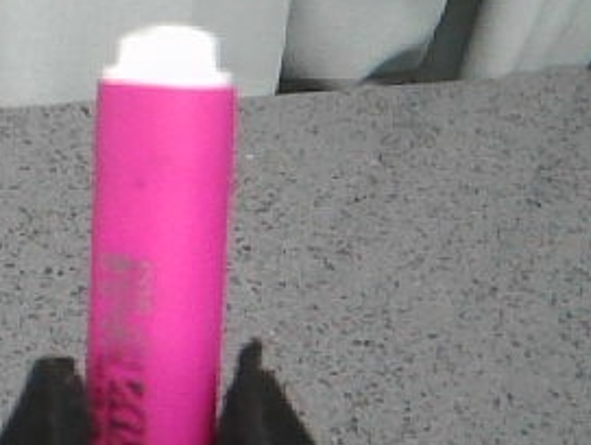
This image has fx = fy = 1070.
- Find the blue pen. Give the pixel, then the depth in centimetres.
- I don't see a blue pen.
- Determine whether the surface at (312, 199) or the surface at (234, 441) is closer to the camera.
- Closer: the surface at (234, 441)
- Which is nearer to the camera, would you say: the surface at (480, 94) or the surface at (406, 395)?
- It looks like the surface at (406, 395) is nearer.
- What is the distance between the camera and the pen?
- Its depth is about 9.8cm.
